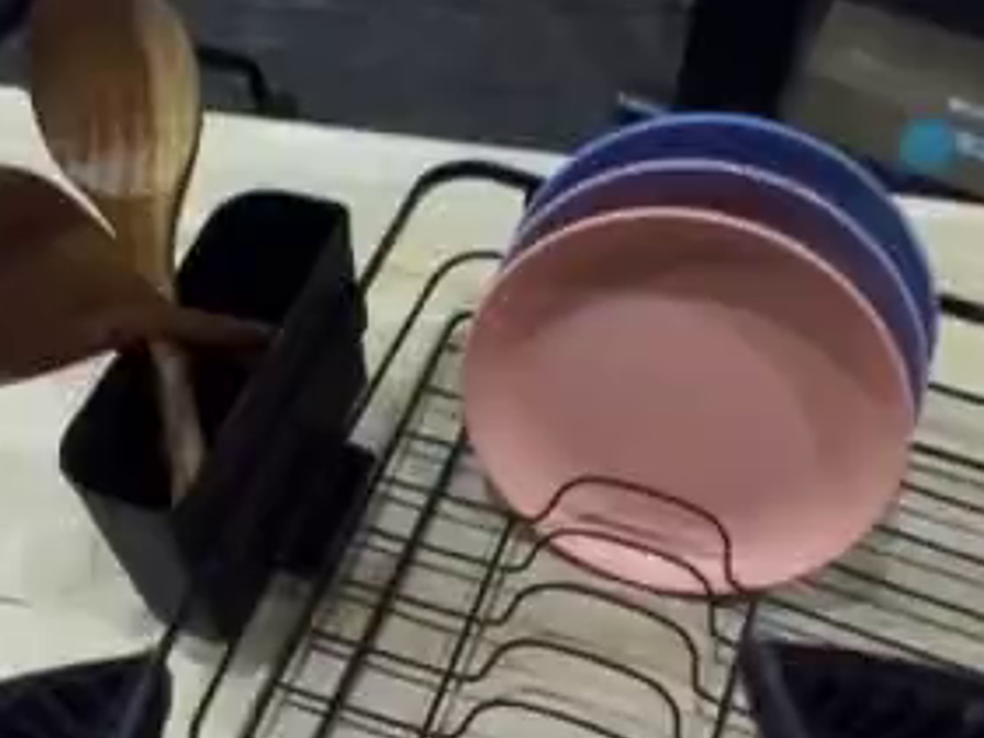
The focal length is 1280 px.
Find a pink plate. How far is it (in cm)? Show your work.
Pixel: (684, 372)
Edges: (468, 365), (910, 439)
Apparent span = sqrt((910 - 468)**2 + (439 - 365)**2) = 448 px
Real span ~ 17.2 cm
Distance from the camera = focal length * real span / apparent span = 1280 * 17.2 / 448 = 49.1 cm
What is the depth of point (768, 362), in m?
0.487
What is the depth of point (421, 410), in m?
0.601
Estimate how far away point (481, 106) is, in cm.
202.1
